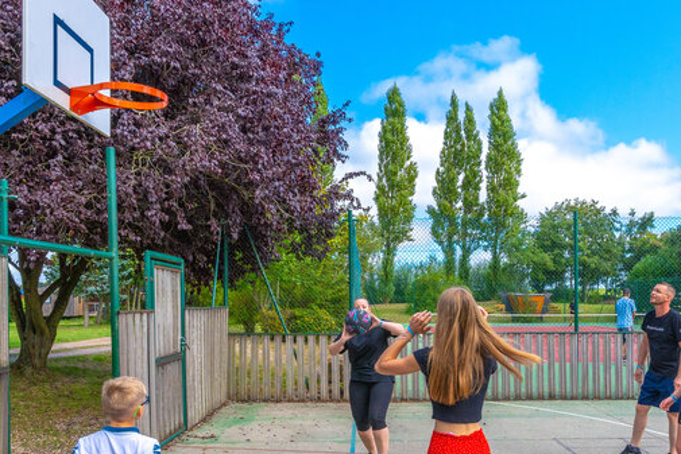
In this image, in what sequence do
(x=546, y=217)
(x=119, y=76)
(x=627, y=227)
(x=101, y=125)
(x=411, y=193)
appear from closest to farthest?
(x=101, y=125) < (x=119, y=76) < (x=546, y=217) < (x=627, y=227) < (x=411, y=193)

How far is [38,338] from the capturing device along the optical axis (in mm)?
12684

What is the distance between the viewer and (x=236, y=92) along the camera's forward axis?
11.6m

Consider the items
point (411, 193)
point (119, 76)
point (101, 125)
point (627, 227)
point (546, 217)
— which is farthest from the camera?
point (411, 193)

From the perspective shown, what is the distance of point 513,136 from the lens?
143 feet

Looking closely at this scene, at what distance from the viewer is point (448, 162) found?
4406 cm

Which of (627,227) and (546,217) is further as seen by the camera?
(627,227)

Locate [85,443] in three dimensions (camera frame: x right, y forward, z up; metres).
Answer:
(-1.02, 2.83, -0.88)

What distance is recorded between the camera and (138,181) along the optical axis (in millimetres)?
10330

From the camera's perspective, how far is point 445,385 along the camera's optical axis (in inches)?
115

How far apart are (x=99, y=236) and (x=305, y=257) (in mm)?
3498

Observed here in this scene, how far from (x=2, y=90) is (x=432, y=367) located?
9.11m

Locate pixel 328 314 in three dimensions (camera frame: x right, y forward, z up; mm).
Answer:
(-192, 11885, -1499)

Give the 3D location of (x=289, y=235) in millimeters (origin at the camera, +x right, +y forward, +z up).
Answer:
(-875, 12541, -177)

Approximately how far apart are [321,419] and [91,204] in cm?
452

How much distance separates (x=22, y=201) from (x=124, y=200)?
50.8 inches

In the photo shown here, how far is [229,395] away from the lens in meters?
11.4

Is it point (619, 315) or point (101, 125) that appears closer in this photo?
point (101, 125)

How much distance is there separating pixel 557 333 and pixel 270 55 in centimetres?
675

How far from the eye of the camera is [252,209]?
11.7 m

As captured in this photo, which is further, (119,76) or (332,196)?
(332,196)

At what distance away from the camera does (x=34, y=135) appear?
1032 cm

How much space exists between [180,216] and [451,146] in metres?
35.0
